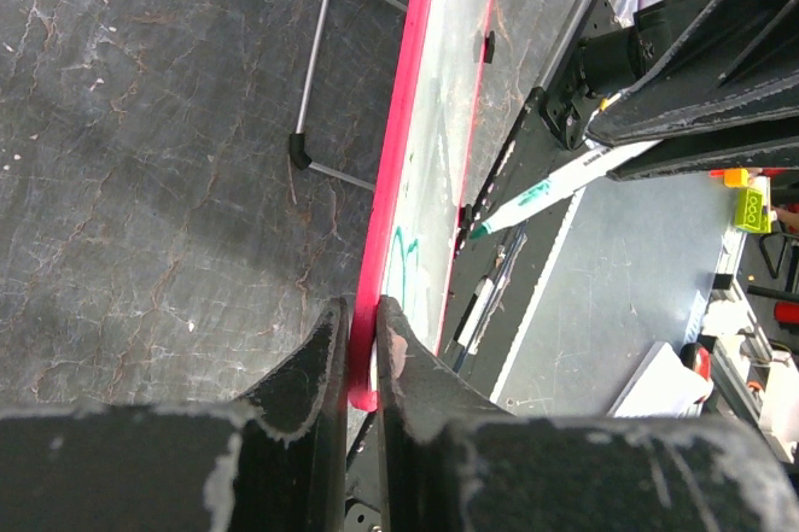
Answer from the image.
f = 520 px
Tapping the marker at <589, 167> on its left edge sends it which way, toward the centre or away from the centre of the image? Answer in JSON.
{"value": "away from the centre"}

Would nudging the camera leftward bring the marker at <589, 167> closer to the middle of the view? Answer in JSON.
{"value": "no"}

